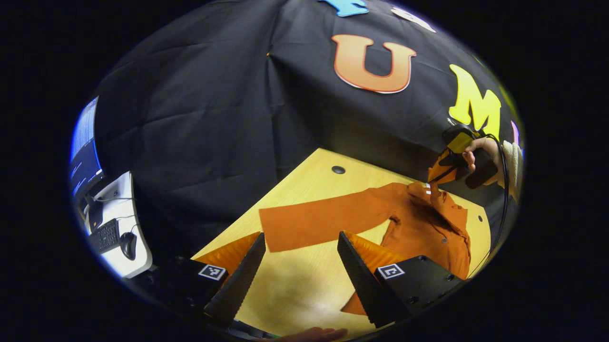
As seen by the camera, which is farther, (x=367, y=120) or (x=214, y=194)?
(x=214, y=194)

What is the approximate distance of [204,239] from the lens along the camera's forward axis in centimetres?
70.3

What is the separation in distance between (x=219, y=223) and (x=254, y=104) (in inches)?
28.43

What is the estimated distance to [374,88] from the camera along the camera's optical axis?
1.287 feet

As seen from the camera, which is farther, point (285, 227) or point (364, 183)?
point (364, 183)

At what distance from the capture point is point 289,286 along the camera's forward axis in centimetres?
19.1

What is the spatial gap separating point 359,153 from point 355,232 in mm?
393

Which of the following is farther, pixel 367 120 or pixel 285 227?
pixel 367 120

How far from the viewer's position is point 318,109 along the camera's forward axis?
0.54 m

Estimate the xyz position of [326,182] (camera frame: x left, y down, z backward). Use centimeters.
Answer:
(-7.5, 2.7, -48.3)

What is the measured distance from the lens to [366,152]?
1.869 feet

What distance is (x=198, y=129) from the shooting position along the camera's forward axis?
449 millimetres

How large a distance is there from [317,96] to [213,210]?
764 millimetres

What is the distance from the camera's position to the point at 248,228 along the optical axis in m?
0.29

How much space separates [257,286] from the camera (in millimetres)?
181

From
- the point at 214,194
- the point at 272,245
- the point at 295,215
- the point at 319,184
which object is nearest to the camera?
the point at 272,245

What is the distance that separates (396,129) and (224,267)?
584 millimetres

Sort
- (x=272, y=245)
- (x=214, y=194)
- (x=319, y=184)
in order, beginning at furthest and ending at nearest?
1. (x=214, y=194)
2. (x=319, y=184)
3. (x=272, y=245)

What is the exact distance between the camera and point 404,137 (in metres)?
0.44

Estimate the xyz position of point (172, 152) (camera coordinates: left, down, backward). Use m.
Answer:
(0.498, -0.097, -0.418)

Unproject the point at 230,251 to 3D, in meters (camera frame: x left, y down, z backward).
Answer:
(0.058, 0.070, -0.097)

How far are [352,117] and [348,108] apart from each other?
4.1 cm

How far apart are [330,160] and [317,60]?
47.0cm
